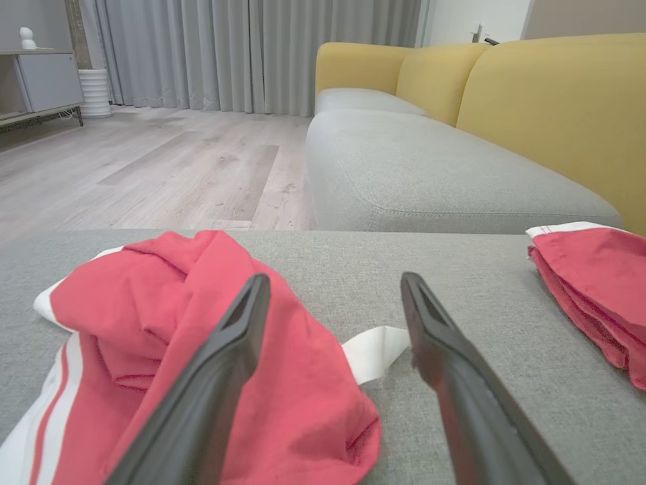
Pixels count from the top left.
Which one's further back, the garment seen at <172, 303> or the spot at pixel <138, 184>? I'd go with the spot at pixel <138, 184>.
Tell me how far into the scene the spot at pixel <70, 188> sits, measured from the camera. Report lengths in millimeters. Around 1376 millimeters.
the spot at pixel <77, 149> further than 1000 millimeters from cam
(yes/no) Yes.
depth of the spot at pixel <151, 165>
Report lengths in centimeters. That's 170.0 centimeters.
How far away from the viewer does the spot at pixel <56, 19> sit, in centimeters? Around 245.8 centimeters.
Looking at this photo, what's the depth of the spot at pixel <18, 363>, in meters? That's 0.194 meters.
